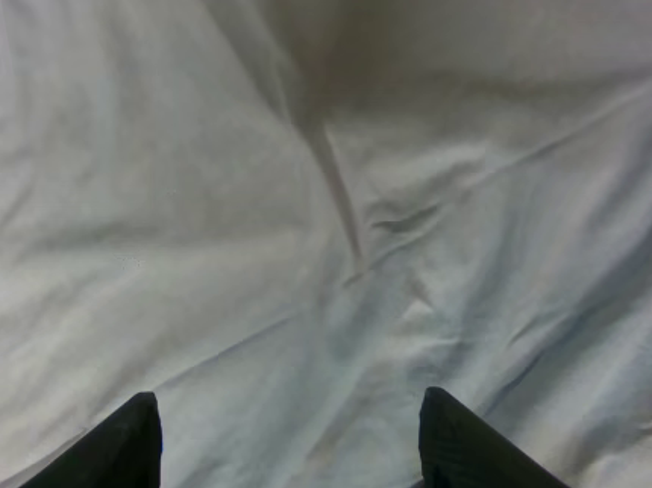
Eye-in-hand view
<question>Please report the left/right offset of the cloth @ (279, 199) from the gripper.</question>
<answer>0.4 centimeters to the left</answer>
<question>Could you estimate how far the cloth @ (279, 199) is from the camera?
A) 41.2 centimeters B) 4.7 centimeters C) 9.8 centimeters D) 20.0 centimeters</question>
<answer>D</answer>
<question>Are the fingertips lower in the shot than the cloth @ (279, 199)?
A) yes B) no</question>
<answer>A</answer>
